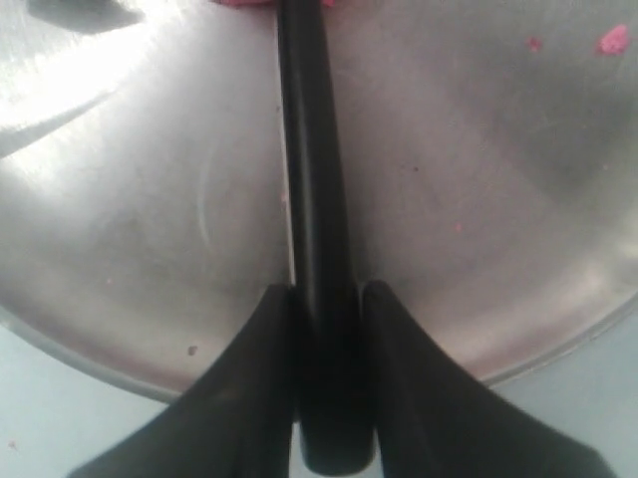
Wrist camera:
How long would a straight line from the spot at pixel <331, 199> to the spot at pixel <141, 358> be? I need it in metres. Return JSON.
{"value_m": 0.072}
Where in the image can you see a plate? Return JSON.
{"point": [478, 199]}
